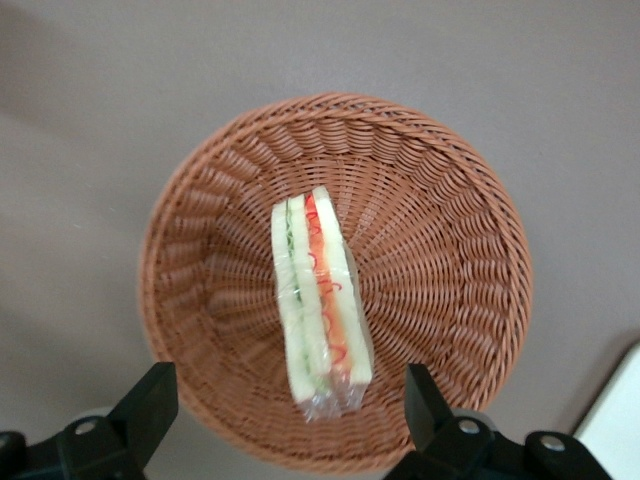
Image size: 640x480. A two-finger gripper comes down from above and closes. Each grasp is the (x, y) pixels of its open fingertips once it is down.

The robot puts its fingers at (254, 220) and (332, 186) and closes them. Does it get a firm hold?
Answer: No

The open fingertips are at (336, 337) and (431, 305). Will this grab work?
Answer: No

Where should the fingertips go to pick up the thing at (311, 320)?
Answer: [[264, 306], [371, 279]]

